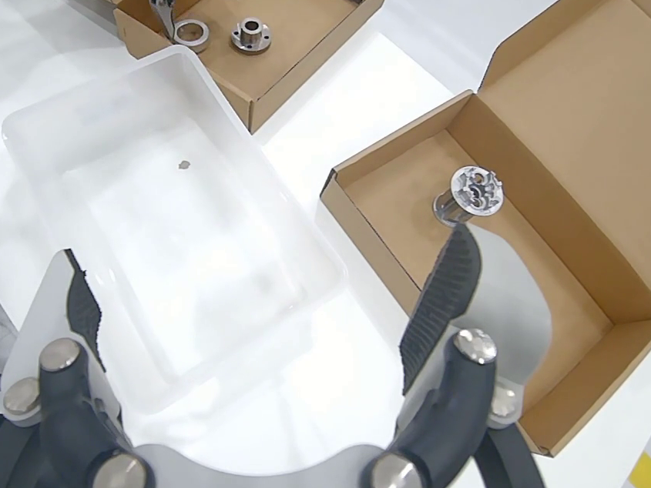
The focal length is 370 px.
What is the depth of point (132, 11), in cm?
46.0
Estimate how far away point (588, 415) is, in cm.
30.4
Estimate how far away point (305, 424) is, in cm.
35.4
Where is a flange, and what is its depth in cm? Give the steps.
Pixel: (249, 36)
Edge pixels: (237, 23), (264, 51)
Size in the image = sqrt((264 - 237)**2 + (51 - 23)**2) = 39 px
Real size ~ 4.9 cm
Depth = focal length * real size / size in the image = 370 * 4.9 / 39 = 46.5 cm
